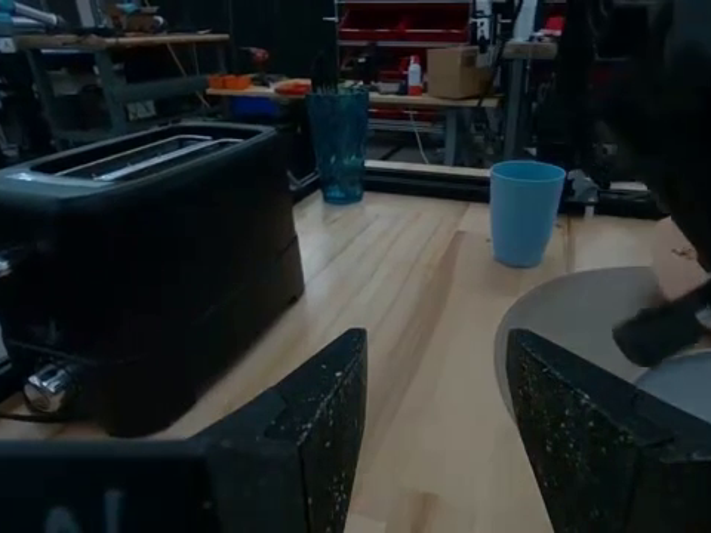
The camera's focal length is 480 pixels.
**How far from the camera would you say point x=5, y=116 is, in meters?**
3.687 meters.

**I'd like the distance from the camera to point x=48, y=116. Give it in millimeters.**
3614 millimeters.

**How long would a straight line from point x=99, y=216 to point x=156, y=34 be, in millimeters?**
3955 millimeters.

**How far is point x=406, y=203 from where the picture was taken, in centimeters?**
71.2 centimeters.

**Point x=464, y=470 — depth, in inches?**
11.2 inches.

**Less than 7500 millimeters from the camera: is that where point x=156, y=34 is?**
Yep.

